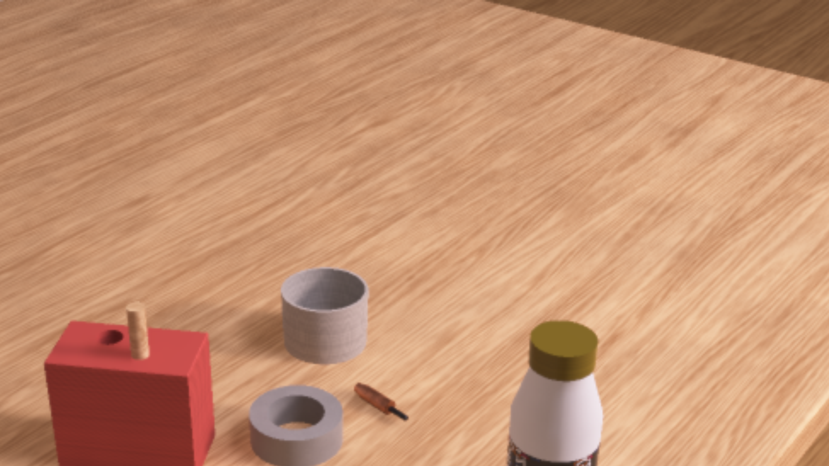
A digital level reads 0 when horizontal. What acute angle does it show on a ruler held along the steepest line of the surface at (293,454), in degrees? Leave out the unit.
90
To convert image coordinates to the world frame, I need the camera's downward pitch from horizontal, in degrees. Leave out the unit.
28
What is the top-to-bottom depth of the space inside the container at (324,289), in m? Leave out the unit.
0.03
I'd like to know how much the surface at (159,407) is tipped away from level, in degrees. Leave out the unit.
90
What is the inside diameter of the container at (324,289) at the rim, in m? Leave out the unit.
0.05
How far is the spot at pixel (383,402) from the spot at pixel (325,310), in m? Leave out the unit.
0.11
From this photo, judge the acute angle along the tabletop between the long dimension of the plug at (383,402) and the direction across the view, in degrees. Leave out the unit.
46
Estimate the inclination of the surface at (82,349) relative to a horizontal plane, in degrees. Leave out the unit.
0
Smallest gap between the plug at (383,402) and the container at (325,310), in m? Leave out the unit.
0.03
